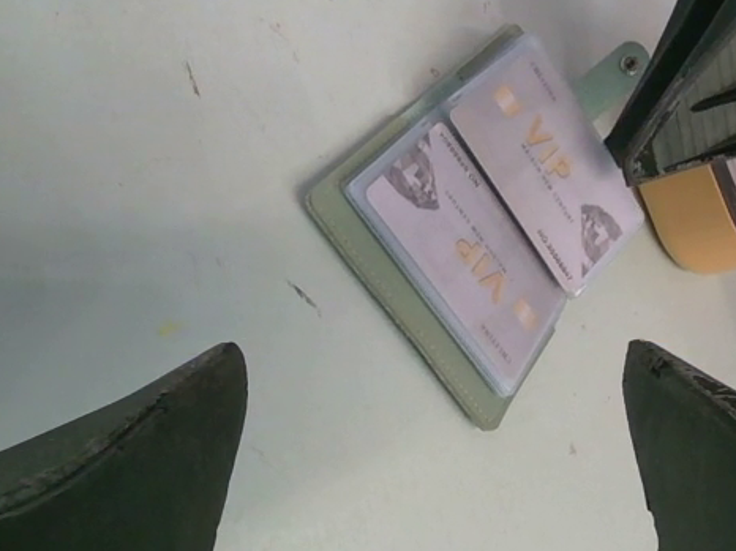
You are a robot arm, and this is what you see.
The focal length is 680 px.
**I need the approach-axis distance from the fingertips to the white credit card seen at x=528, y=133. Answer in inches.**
About 5.6 inches along the axis.

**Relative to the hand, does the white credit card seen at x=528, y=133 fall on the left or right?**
Hmm, right.

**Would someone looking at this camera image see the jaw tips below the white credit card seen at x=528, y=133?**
Yes.

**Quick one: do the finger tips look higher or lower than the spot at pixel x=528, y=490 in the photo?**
In the photo, the finger tips appear higher than the spot at pixel x=528, y=490.

